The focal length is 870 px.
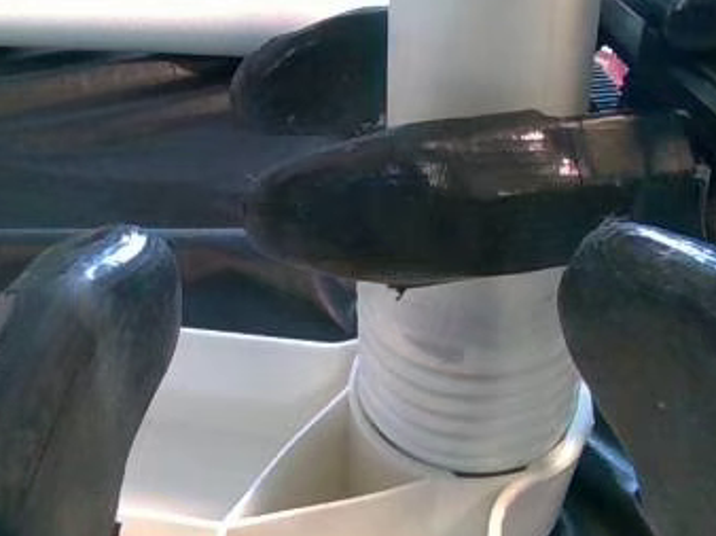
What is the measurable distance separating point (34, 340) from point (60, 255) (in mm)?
15

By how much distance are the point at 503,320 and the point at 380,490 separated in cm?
5.8

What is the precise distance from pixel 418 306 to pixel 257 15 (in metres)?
0.27

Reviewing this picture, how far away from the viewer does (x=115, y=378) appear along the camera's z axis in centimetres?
8.1

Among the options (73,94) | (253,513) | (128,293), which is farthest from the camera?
(73,94)

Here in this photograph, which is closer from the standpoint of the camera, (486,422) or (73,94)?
(486,422)

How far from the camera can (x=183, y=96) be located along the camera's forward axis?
0.41 m

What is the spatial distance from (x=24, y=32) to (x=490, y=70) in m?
0.35

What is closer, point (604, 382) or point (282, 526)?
point (604, 382)

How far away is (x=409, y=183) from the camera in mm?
139

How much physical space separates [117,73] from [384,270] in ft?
1.04

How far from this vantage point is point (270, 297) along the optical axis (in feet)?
0.93

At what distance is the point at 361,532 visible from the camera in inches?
7.48

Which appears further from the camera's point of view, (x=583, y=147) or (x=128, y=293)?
(x=583, y=147)

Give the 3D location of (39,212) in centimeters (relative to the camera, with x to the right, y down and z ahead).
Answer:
(-12.4, -2.1, 32.6)

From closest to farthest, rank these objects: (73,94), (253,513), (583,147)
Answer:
(583,147)
(253,513)
(73,94)

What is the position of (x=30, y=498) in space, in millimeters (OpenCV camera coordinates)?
(-24, 17, 63)

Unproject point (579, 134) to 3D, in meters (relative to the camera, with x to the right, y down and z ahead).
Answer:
(0.036, -0.022, 0.140)

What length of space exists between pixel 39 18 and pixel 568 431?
341 millimetres

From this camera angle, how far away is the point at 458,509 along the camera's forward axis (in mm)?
196

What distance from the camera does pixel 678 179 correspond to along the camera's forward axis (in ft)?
0.46

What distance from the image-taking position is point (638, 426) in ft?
0.30

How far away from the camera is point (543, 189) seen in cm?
13.6
